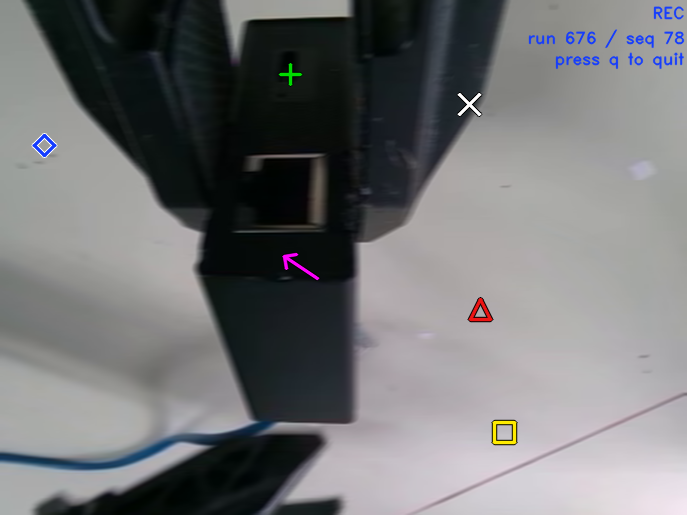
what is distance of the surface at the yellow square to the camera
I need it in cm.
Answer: approximately 24.3 centimeters
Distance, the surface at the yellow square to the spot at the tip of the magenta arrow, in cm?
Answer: approximately 20.3 centimeters
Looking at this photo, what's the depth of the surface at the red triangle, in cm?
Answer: approximately 18.9 centimeters
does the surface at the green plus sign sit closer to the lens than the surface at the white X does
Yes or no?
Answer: no
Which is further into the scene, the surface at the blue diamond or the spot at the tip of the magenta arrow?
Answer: the surface at the blue diamond
